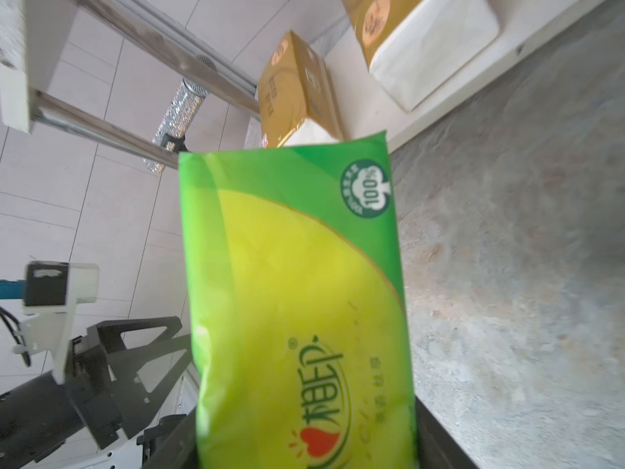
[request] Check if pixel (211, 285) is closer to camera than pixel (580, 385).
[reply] yes
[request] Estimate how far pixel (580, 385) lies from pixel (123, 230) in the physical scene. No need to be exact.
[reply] 805mm
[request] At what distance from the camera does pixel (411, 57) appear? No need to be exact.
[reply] 220mm
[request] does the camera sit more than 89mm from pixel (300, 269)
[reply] no
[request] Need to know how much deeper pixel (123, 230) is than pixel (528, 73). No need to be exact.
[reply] 379mm
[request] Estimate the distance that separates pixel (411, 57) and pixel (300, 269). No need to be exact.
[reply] 224mm
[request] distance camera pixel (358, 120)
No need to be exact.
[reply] 323mm
